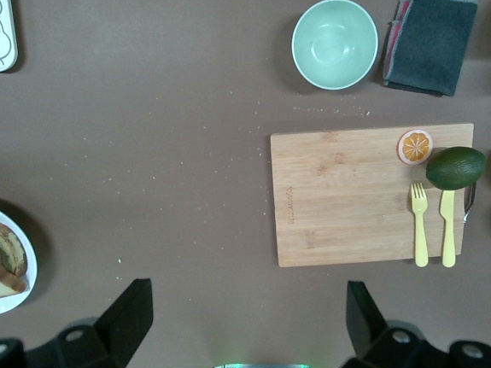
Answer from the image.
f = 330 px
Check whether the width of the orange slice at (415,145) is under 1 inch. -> No.
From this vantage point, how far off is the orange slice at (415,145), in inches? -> It's roughly 20.9 inches from the lens.
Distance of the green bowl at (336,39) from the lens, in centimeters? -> 49.3 centimeters or so.
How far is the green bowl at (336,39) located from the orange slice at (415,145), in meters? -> Approximately 0.210 meters.
